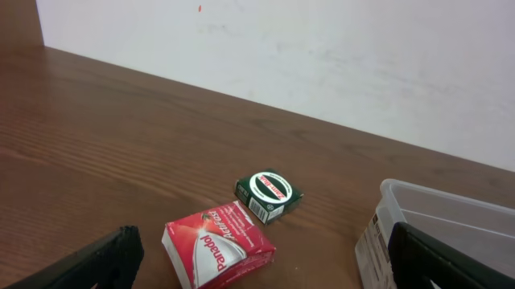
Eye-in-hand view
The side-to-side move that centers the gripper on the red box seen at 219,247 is 37 millimeters left.
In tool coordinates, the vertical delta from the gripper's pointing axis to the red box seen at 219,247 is 111 millimeters down.
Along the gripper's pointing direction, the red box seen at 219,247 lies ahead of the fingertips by 97 millimeters.
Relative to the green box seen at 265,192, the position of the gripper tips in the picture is lower.
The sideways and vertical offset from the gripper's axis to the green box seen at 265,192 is 6 millimeters right and 123 millimeters down.
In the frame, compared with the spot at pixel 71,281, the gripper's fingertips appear higher.
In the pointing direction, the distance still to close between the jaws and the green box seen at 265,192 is 195 millimeters.
